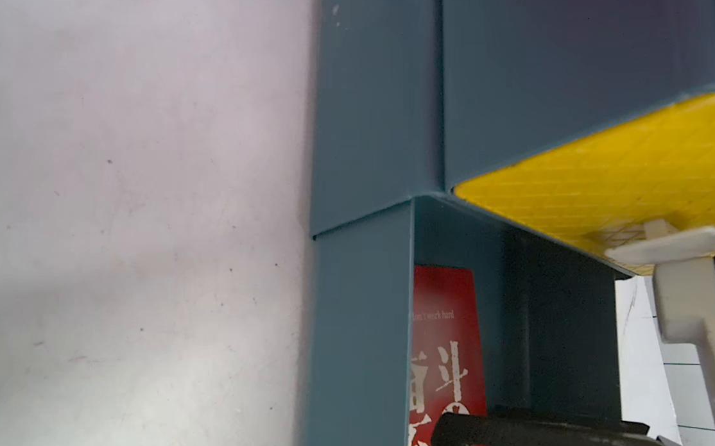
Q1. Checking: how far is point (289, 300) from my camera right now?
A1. 7.1 inches

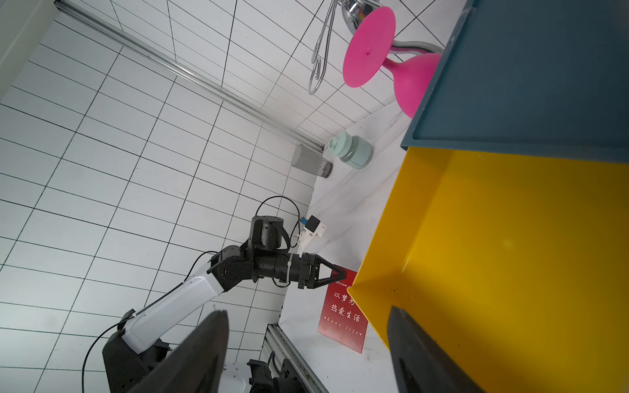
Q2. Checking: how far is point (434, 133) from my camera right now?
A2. 7.3 inches

